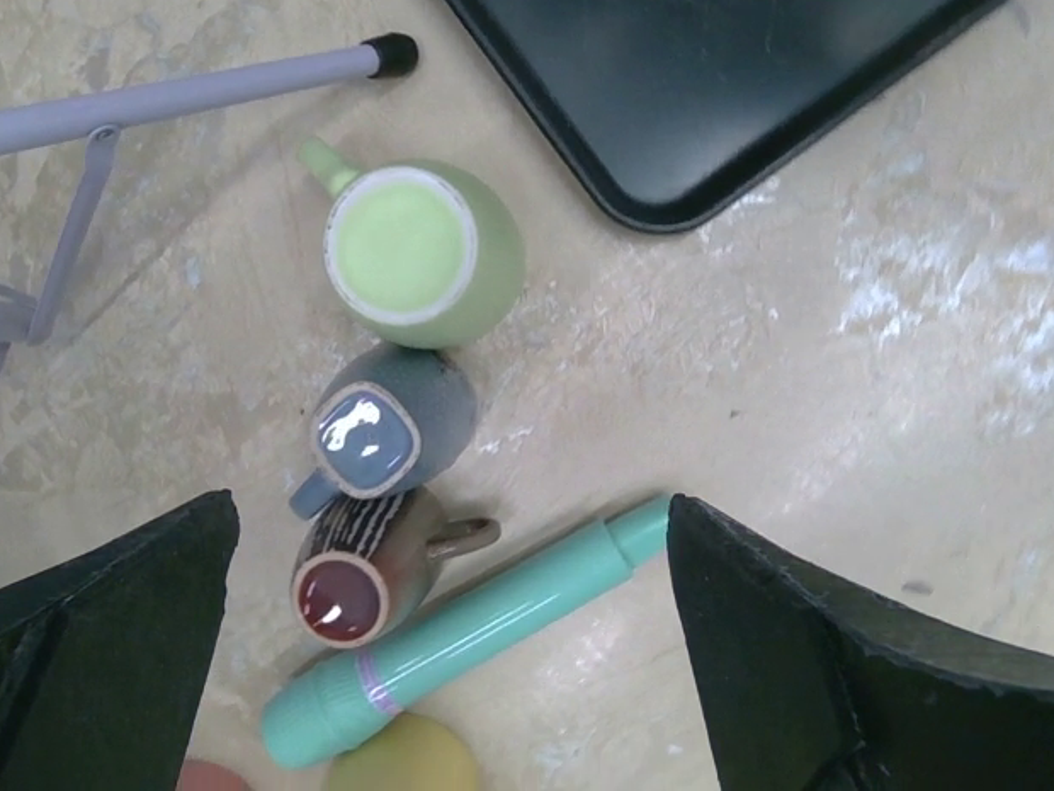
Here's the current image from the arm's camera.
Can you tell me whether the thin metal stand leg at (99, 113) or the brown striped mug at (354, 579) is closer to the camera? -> thin metal stand leg
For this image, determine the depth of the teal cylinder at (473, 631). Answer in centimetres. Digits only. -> 34.9
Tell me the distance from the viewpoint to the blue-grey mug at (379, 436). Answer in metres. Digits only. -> 0.286
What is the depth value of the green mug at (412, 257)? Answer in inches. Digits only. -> 10.4
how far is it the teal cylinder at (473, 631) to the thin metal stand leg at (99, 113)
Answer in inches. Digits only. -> 10.4
